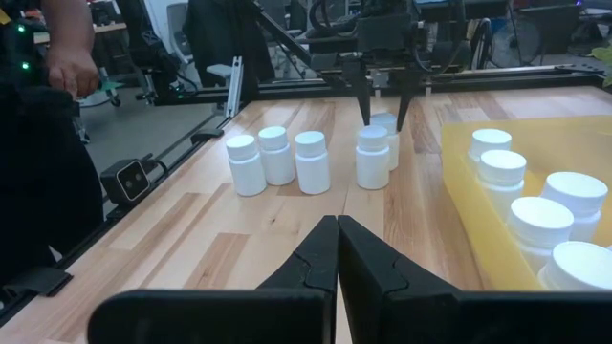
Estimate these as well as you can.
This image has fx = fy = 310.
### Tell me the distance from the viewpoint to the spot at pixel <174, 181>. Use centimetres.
45.7 centimetres

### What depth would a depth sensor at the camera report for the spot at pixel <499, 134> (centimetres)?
31.5 centimetres

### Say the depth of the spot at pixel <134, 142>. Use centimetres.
274.9 centimetres

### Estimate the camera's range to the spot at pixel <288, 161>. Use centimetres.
40.3 centimetres

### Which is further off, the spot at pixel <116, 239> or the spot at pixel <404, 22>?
the spot at pixel <116, 239>

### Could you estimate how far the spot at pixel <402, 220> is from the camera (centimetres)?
32.8 centimetres

